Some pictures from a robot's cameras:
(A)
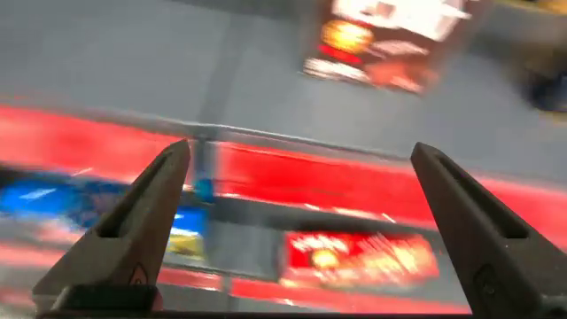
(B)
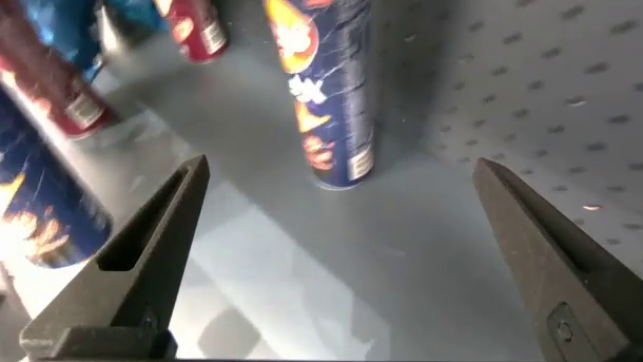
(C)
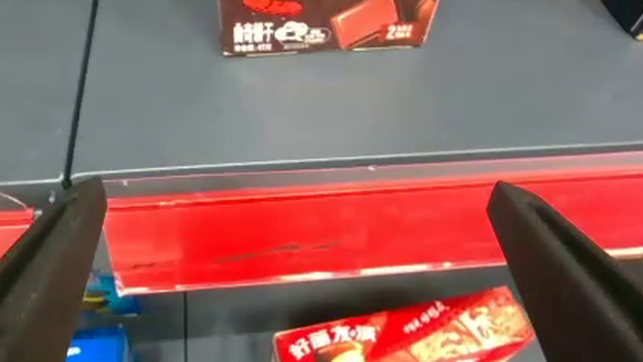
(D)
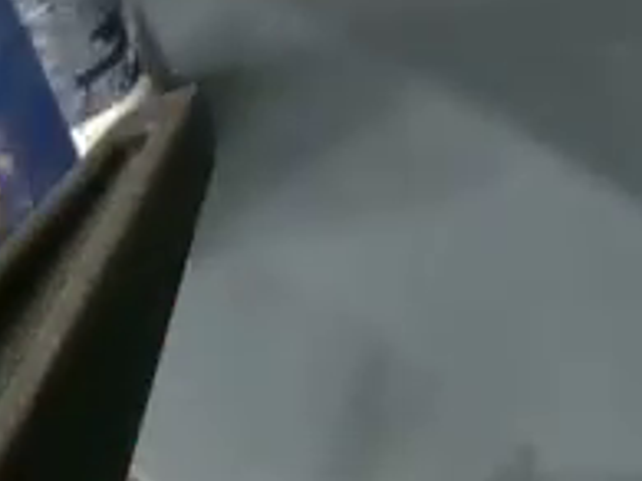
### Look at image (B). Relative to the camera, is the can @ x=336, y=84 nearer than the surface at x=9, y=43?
Yes

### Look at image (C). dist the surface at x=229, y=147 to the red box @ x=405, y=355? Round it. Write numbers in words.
Thirty-three centimetres

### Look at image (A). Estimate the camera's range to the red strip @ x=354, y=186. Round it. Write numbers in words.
Twenty centimetres

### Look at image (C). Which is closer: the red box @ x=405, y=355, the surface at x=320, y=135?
The surface at x=320, y=135

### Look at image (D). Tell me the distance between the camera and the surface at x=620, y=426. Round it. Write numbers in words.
Twenty-four centimetres

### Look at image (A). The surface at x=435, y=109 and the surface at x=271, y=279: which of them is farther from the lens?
The surface at x=271, y=279

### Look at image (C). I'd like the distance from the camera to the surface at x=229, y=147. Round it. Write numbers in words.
Nineteen centimetres

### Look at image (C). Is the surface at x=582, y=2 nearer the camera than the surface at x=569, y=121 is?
No

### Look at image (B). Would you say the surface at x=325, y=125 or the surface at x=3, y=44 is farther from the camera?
The surface at x=3, y=44

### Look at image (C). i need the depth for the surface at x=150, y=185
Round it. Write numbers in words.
Eighteen centimetres

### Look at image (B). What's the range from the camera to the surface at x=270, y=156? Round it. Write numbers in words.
Thirty-seven centimetres

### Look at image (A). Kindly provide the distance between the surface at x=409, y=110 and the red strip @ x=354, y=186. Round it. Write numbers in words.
Seven centimetres

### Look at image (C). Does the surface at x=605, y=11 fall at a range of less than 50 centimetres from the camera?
Yes

